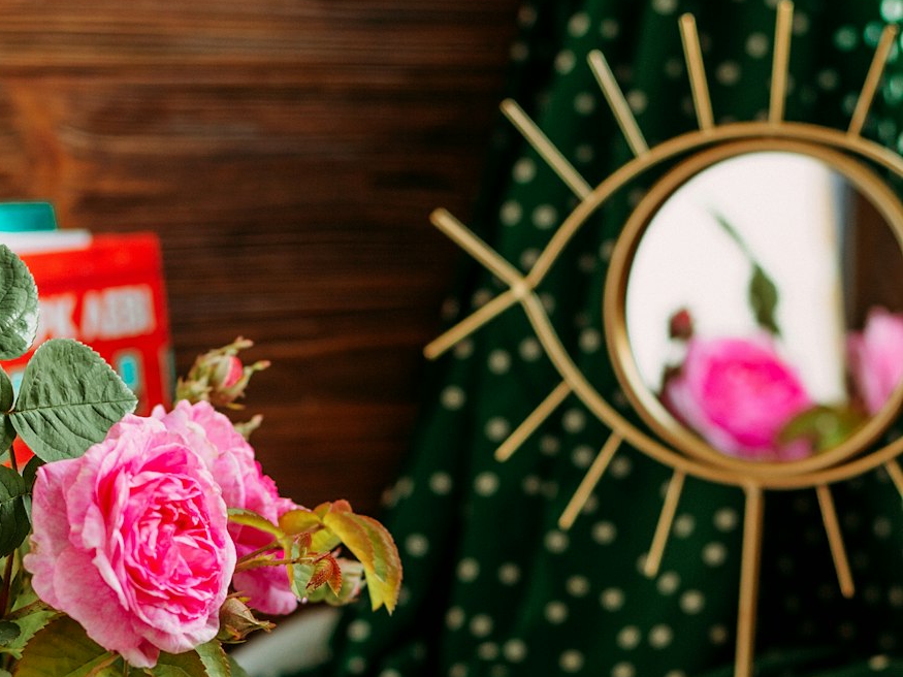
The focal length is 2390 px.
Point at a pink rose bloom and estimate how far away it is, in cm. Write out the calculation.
Location: (134, 543)
Endpoints: (109, 431), (156, 661)
Size in pixels = √((156 - 109)² + (661 - 431)²) = 235 px
True size ≈ 7.2 cm
Distance = focal length · true size / size in pixels = 2390 · 7.2 / 235 = 73.2 cm
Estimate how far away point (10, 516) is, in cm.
76.7
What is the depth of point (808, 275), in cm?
114.0
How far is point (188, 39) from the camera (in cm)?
130.4
